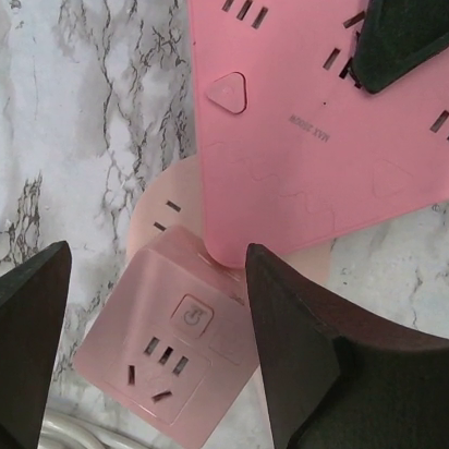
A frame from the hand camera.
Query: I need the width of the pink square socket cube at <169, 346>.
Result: 5.9 cm
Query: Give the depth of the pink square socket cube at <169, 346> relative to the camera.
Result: 15.6 cm
